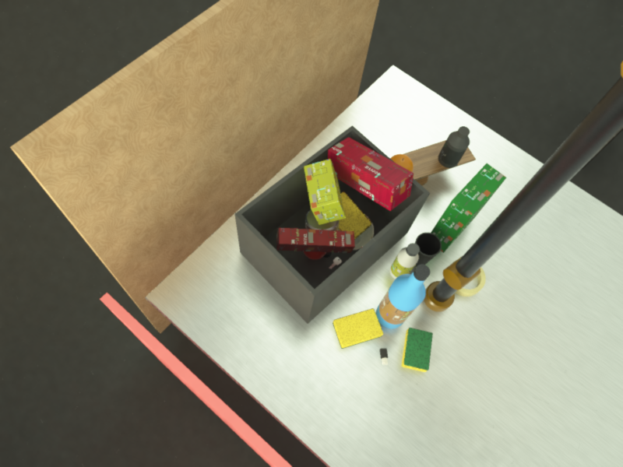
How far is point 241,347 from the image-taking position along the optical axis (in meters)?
1.212

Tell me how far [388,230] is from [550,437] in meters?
0.622

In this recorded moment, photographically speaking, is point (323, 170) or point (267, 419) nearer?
point (323, 170)

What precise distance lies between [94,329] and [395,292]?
48.19 inches

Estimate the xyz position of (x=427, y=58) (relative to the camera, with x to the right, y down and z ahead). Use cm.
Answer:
(58.4, -87.6, 250.6)

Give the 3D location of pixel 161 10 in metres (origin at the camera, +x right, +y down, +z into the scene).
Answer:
(-0.755, -1.124, 2.517)

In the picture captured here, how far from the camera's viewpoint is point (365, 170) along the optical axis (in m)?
1.150

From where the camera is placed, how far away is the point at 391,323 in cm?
122.1

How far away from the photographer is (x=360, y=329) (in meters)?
1.228

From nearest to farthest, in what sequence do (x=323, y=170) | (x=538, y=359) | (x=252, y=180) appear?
(x=323, y=170) < (x=538, y=359) < (x=252, y=180)

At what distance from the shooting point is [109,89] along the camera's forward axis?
2.841 feet

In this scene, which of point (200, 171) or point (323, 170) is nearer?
point (323, 170)

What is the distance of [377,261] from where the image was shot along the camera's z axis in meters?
1.336

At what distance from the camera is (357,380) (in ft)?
3.930

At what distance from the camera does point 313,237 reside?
119.4 centimetres

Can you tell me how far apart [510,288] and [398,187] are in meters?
0.466

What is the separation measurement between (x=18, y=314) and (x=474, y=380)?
1.577 metres
